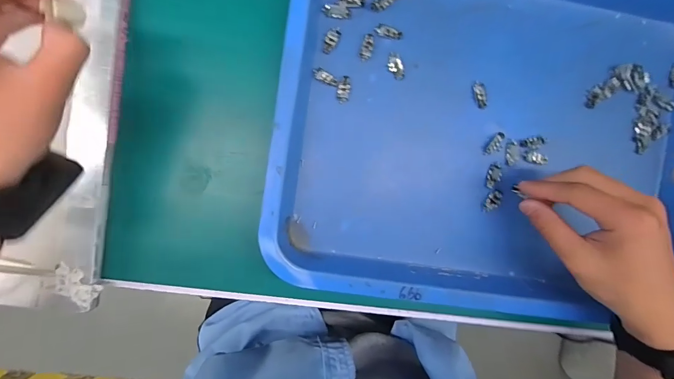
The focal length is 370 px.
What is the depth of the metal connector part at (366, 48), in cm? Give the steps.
Edge pixels: (370, 33), (363, 60)
Actual size ≈ 2.7 cm
Apparent size = √((370 − 363)² + (60 − 33)²) = 28 px
Depth = focal length × actual size ÷ apparent size = 370 × 2.7 ÷ 28 = 35.7 cm
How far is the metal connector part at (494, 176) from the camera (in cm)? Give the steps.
Edge pixels: (497, 163), (488, 188)
Actual size ≈ 2.7 cm
Apparent size = √((497 − 488)² + (188 − 163)²) = 27 px
Depth = focal length × actual size ÷ apparent size = 370 × 2.7 ÷ 27 = 37.0 cm
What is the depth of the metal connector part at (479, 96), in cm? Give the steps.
Edge pixels: (477, 81), (482, 109)
Actual size ≈ 2.8 cm
Apparent size = √((482 − 477)² + (109 − 81)²) = 28 px
Depth = focal length × actual size ÷ apparent size = 370 × 2.8 ÷ 28 = 37.0 cm
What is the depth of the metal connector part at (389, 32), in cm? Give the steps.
Edge pixels: (374, 28), (402, 36)
Actual size ≈ 2.8 cm
Apparent size = √((402 − 374)² + (36 − 28)²) = 29 px
Depth = focal length × actual size ÷ apparent size = 370 × 2.8 ÷ 29 = 35.7 cm
